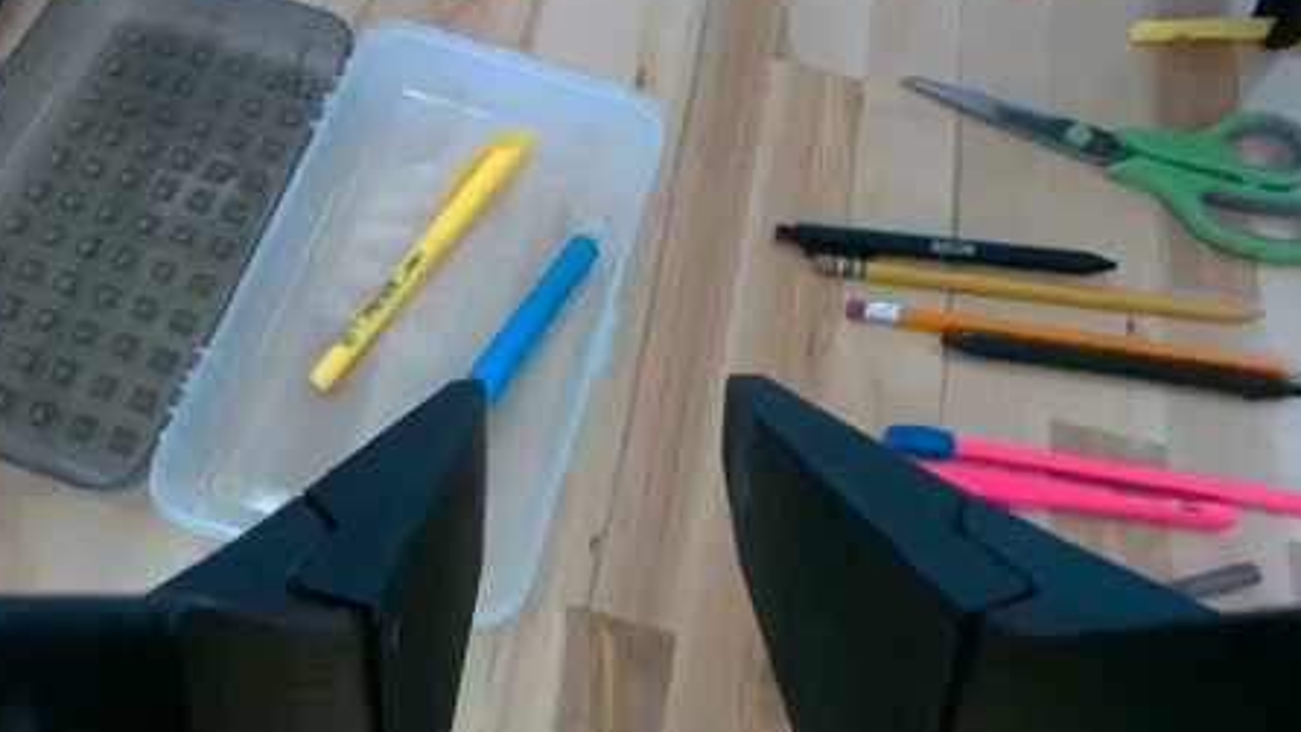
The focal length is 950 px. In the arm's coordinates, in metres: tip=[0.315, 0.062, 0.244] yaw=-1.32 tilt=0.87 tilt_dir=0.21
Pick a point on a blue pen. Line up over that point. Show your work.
Blue pen: at (535, 319)
Spot straight below the gripper: (520, 675)
Gap right in the image ≈ 0.005 m
Gap up in the image ≈ 0.127 m
Image right, in the arm's axes = (cos(yaw), sin(yaw)) = (cos(-1.32), sin(-1.32)) = (0.248, -0.969)
Image up, in the arm's axes = (-sin(yaw), cos(yaw)) = (0.969, 0.248)
Move = gap right × image right + gap up × image up = 0.005 × (0.248, -0.969) + 0.127 × (0.969, 0.248) = (0.124, 0.027) m
New position = tip + move = (0.315, 0.062) + (0.124, 0.027) = (0.439, 0.089) m
Length of the move = √(0.124² + 0.027²) = 0.127 m
Lined up before the move (within 0.02 m)? 0.127 ≥ 0.02, so no
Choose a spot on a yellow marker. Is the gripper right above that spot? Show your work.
Yellow marker: at (418, 261)
Spot straight below the gripper: (520, 675)
Gap right in the image ≈ -0.042 m
Gap up in the image ≈ 0.151 m
Image right, in the arm's axes = (cos(yaw), sin(yaw)) = (cos(-1.32), sin(-1.32)) = (0.248, -0.969)
Image up, in the arm's axes = (-sin(yaw), cos(yaw)) = (0.969, 0.248)
Move = gap right × image right + gap up × image up = -0.042 × (0.248, -0.969) + 0.151 × (0.969, 0.248) = (0.136, 0.078) m
New position = tip + move = (0.315, 0.062) + (0.136, 0.078) = (0.451, 0.140) m
Length of the move = √(0.136² + 0.078²) = 0.157 m
Lined up (within 0.02 m)? 0.157 ≥ 0.02, so no
